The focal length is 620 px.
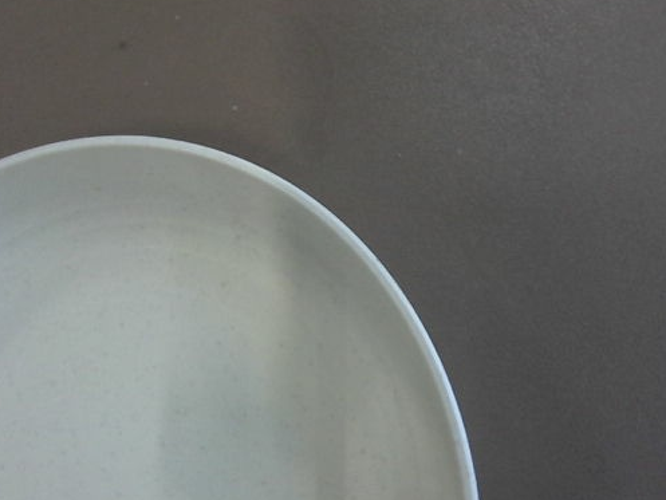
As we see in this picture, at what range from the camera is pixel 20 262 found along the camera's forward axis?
194mm

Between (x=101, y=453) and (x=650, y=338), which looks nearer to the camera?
(x=650, y=338)

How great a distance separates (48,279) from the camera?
0.641ft

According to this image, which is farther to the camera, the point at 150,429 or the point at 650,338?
the point at 150,429

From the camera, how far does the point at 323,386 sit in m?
0.175

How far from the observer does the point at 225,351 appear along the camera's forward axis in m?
0.183

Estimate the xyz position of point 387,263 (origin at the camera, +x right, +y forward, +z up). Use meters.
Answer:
(0.016, 0.180, -0.004)

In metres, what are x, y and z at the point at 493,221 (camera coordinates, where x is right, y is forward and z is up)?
(0.046, 0.175, 0.008)

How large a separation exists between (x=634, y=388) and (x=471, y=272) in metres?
0.052

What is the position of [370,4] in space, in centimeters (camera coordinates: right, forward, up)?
(1.2, 19.4, 7.8)

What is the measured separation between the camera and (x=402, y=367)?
0.163 meters

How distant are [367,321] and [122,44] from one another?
0.416 feet

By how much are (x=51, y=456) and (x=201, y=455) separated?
47mm

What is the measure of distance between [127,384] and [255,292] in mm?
47

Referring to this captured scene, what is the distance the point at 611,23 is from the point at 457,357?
108 mm

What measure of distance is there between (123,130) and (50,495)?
11.3 cm

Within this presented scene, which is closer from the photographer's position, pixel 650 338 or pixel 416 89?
pixel 650 338

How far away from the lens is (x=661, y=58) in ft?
0.569

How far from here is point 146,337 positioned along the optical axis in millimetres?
188

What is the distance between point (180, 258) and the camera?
188 millimetres

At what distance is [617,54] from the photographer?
17.6 centimetres
